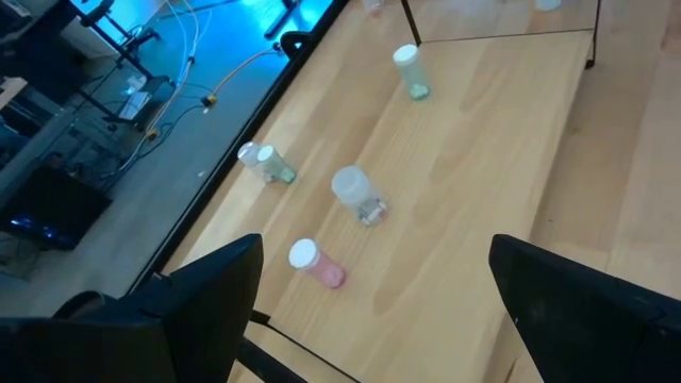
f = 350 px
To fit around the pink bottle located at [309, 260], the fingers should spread 22 mm.
